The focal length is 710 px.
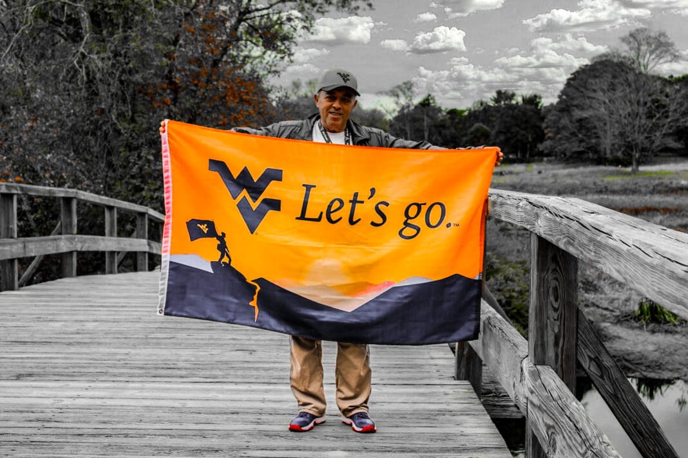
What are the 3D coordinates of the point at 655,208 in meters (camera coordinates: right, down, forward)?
(11.73, -0.79, 26.84)

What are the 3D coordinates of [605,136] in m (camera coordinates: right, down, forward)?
(21.38, -7.57, 58.34)

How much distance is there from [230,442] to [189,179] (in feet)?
4.11

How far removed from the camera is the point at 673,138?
57.6 m

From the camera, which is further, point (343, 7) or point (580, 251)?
point (343, 7)

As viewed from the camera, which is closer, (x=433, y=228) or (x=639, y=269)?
(x=639, y=269)

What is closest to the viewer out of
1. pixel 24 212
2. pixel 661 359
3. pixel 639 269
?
pixel 639 269

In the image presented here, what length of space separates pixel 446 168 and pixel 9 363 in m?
3.07

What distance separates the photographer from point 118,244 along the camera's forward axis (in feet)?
31.0

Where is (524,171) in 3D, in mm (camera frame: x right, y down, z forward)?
(15153, -4852, 60000)

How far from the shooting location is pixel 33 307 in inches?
256

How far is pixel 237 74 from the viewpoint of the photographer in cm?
1520

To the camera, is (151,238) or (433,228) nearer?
(433,228)

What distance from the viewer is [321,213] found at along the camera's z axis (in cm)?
326

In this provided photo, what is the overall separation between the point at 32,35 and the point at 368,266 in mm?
12739

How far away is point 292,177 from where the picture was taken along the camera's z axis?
332 centimetres

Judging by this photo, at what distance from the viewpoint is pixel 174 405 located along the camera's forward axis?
3676 millimetres

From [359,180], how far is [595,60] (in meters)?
67.3

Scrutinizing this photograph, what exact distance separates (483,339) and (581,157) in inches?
2608

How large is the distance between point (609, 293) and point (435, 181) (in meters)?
12.2

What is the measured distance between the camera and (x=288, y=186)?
10.9 ft

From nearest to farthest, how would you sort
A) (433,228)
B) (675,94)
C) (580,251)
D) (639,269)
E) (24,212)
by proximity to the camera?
(639,269)
(580,251)
(433,228)
(24,212)
(675,94)

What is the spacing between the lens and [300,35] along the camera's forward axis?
16.6 meters
